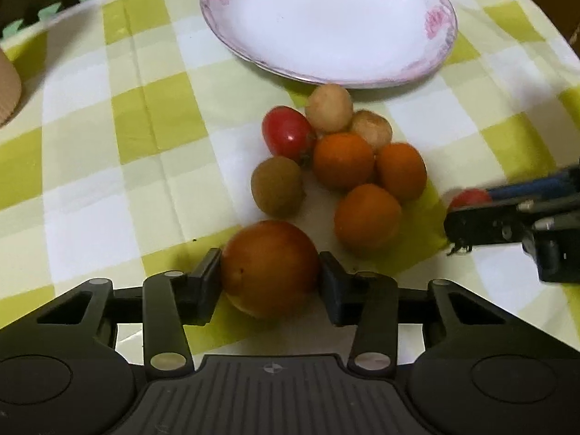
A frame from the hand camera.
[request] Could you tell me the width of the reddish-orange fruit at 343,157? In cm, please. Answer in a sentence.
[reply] To grasp the reddish-orange fruit at 343,157, the gripper must open about 3.1 centimeters.
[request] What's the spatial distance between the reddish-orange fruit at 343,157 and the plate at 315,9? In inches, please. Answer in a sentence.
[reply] Measured point to point, the reddish-orange fruit at 343,157 and the plate at 315,9 are 5.7 inches apart.
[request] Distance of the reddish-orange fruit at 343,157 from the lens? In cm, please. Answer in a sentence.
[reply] Along the camera's viewing axis, the reddish-orange fruit at 343,157 is 16.9 centimeters out.
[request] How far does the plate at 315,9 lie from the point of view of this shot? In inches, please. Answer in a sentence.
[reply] From where the picture was taken, the plate at 315,9 is about 9.6 inches away.
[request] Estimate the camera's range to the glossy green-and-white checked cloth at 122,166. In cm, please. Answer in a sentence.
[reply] From the viewpoint of this photo, the glossy green-and-white checked cloth at 122,166 is 19.3 centimeters away.
